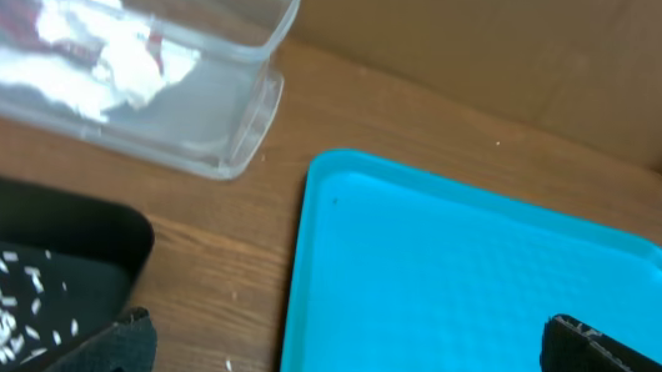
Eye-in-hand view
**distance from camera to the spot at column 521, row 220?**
0.392 meters

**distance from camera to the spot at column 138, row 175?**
0.290 meters

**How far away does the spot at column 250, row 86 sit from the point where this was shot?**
0.269 meters

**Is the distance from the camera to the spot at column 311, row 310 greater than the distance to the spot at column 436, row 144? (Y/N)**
N

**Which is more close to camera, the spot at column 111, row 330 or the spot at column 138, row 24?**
The spot at column 111, row 330

